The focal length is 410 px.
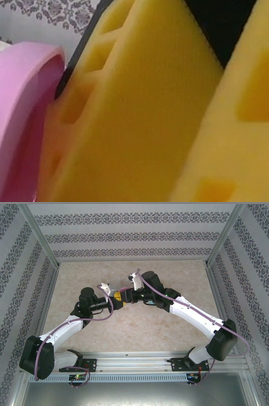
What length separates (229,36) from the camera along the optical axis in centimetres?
10.2

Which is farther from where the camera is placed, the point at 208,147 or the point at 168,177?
the point at 168,177

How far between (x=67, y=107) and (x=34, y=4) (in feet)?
2.497

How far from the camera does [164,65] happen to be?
89 mm

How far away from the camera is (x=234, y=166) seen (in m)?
0.042

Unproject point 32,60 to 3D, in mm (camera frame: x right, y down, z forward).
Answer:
(-17, -7, 68)

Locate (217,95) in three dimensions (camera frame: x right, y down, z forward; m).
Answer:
(0.010, -0.001, 0.052)

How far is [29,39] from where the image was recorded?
0.832 meters

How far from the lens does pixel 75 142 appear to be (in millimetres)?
75

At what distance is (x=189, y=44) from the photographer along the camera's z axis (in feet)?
0.309

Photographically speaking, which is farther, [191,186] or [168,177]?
[168,177]

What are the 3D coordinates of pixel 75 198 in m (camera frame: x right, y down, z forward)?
(-0.011, 0.018, 0.073)

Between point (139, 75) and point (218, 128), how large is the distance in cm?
3.9

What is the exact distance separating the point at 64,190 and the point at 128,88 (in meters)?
0.024

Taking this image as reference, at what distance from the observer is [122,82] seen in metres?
0.082

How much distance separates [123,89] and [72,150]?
0.016m

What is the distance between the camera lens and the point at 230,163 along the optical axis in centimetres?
4.3

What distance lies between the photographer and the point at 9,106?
60 millimetres

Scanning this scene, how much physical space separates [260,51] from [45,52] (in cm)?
3.9

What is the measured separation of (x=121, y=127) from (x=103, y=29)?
0.091 ft
